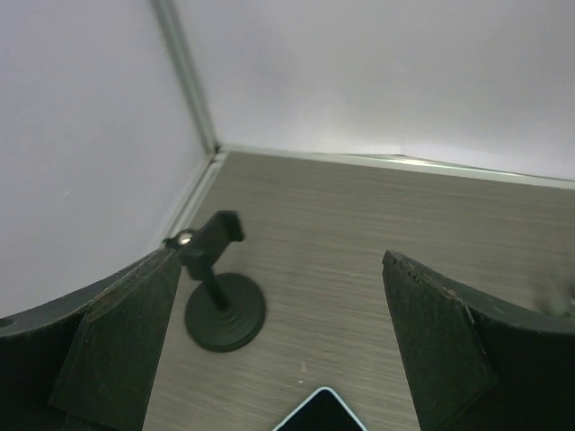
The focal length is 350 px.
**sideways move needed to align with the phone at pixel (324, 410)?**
Looks like 4.4 centimeters to the right.

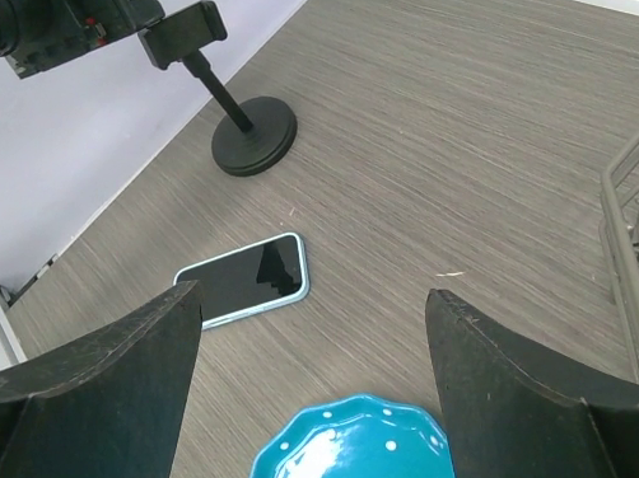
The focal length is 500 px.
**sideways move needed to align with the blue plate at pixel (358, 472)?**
Looks like 3.1 centimeters to the right.

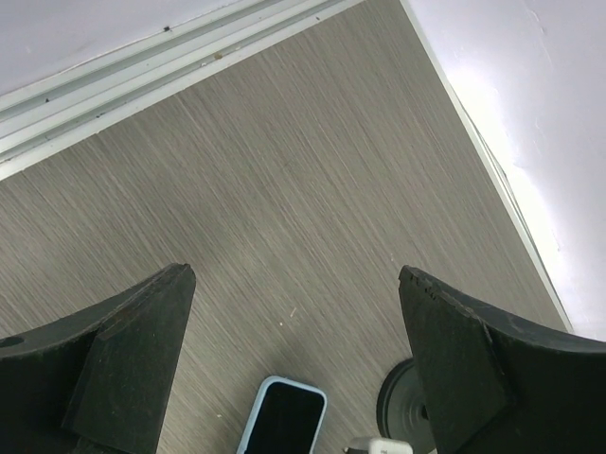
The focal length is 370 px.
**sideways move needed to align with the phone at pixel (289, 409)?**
Looks like 1.1 centimeters to the left.

